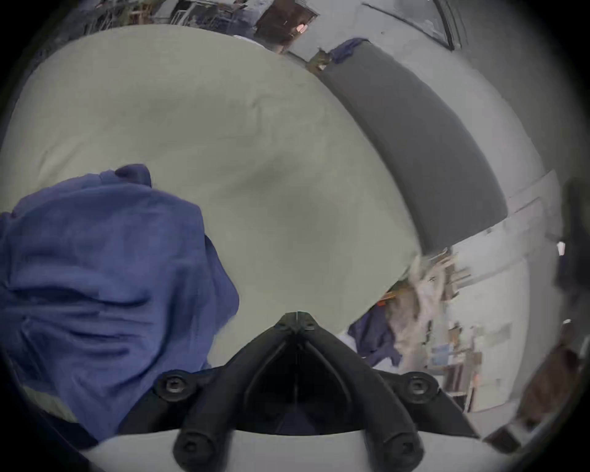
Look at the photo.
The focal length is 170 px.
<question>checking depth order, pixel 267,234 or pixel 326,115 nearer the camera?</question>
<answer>pixel 267,234</answer>
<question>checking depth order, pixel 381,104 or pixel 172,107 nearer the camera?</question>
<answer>pixel 172,107</answer>
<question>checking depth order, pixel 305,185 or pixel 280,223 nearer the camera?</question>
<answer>pixel 280,223</answer>
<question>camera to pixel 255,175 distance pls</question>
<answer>23.3 cm</answer>
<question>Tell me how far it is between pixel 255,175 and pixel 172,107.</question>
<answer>18.5 cm</answer>
